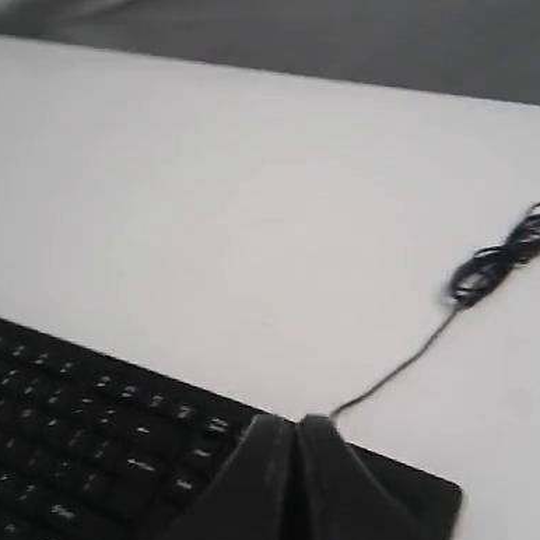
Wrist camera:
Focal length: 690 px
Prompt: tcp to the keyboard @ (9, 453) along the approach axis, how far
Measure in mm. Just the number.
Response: 234

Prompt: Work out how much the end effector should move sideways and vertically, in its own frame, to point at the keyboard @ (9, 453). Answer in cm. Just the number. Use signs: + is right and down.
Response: (-15.1, 13.8)

